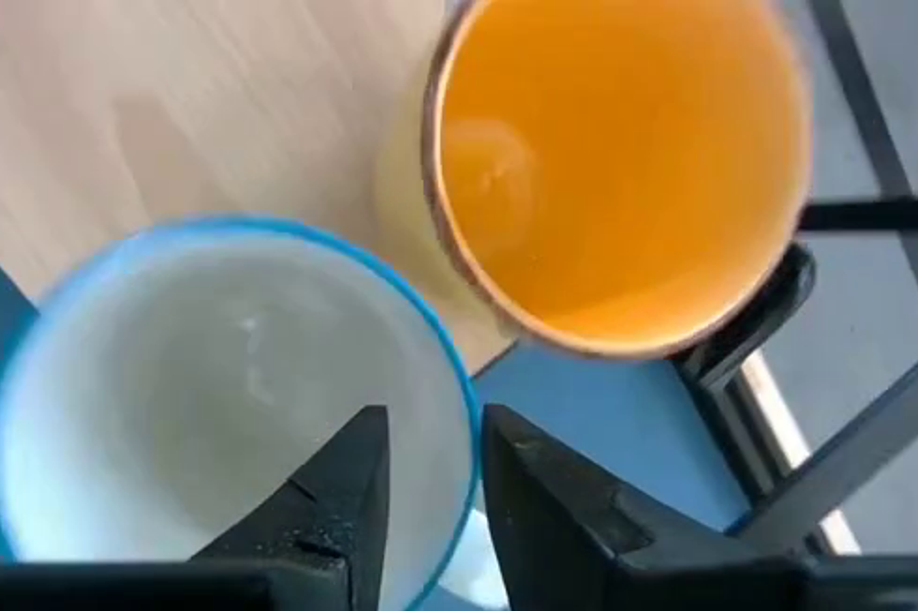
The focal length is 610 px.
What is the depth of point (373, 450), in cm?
8.5
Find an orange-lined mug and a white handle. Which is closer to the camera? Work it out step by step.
Orange-lined mug: pixel (549, 162), depth ≈ 21.5 cm
White handle: pixel (471, 580), depth ≈ 30.9 cm
Depths: 21.5 < 30.9
Closer to the camera: orange-lined mug
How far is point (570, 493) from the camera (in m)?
0.07
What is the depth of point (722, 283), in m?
0.14
